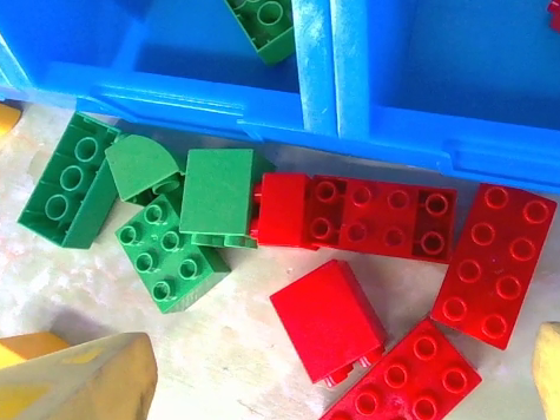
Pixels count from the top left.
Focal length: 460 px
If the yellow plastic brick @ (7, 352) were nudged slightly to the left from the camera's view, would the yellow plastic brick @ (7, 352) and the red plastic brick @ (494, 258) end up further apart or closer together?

Further apart.

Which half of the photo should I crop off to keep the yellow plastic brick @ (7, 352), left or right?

Right.

